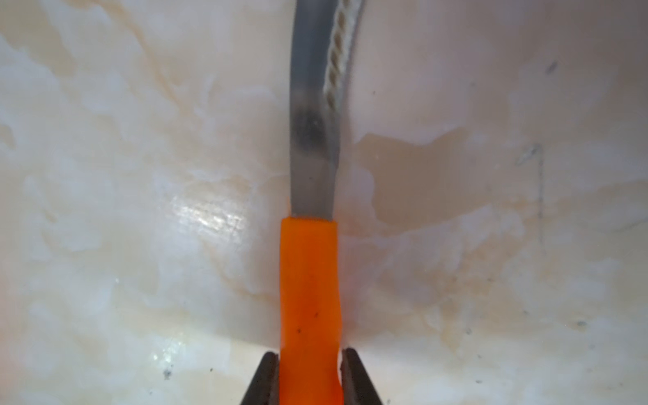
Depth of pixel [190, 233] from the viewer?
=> ~8.7 cm.
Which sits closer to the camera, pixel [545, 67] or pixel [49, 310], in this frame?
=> Pixel [545, 67].
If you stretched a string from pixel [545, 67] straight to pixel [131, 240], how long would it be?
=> ~12.8 cm.
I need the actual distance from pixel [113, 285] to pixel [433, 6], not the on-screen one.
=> ~12.5 cm.
